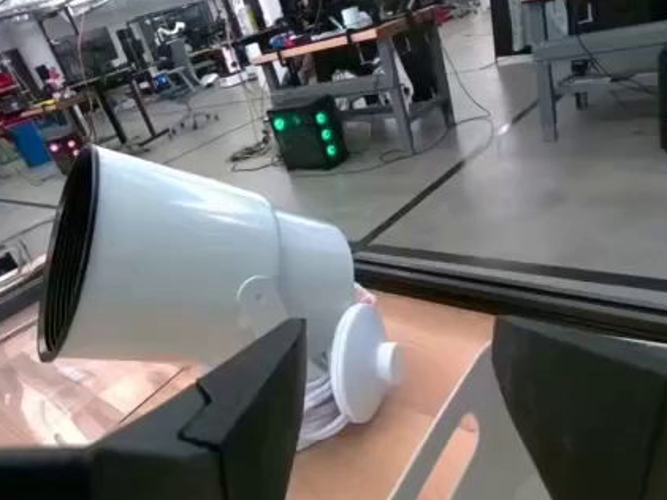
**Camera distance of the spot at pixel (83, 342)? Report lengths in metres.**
0.23

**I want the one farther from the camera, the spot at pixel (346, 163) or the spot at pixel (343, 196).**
spot at pixel (346, 163)

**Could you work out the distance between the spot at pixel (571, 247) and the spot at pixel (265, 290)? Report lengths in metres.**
1.99

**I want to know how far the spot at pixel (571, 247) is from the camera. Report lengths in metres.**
2.00

